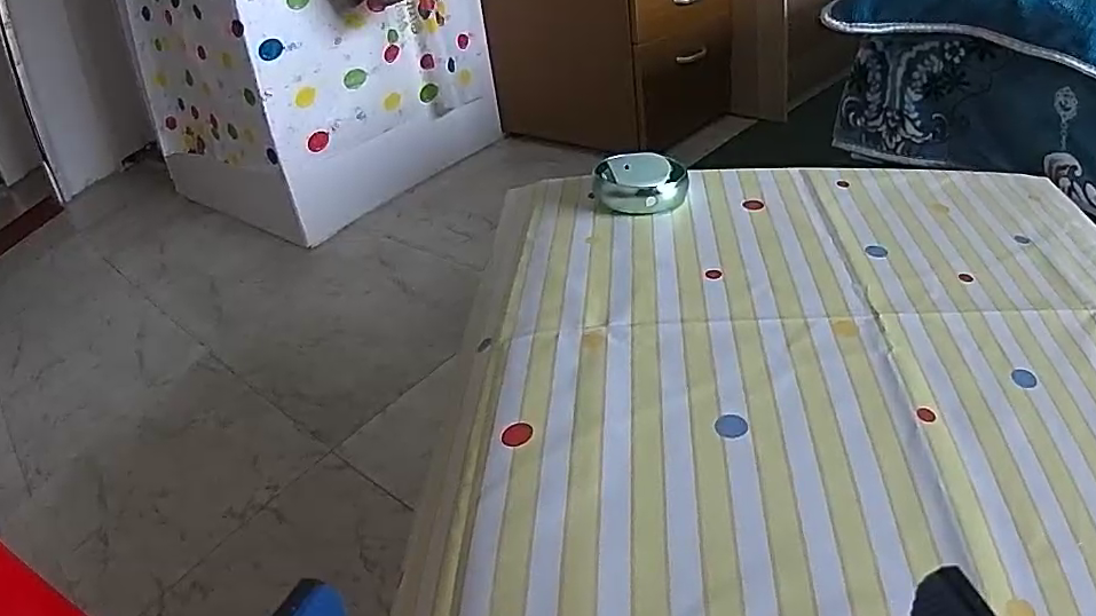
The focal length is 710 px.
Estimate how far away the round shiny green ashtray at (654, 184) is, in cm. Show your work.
Real span: about 6.7 cm
Opposite edges: (592, 184), (688, 184)
Apparent span = 688 - 592 = 96 px
Depth = focal length * real span / apparent span = 710 * 6.7 / 96 = 49.6 cm
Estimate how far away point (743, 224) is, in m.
0.457
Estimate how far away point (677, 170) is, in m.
0.487
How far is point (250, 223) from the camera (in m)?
1.504
